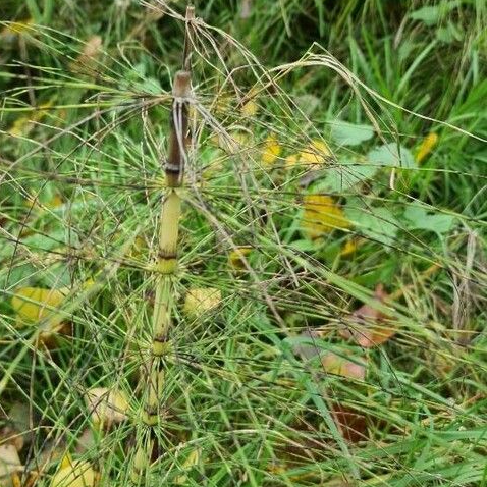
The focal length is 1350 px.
[request] Please compute the straight-line distance between the stem segment at pixel x=169, y=245 and the serrated green leaf at pixel x=391, y=156.
[reply] 0.328 m
[request] Order the serrated green leaf at pixel x=391, y=156 and the stem segment by distance to the camera: which is closest?
[reply] the stem segment
[request] Need depth of the broad green leaf at pixel x=373, y=222 from the camera.
[reply] 0.975 m
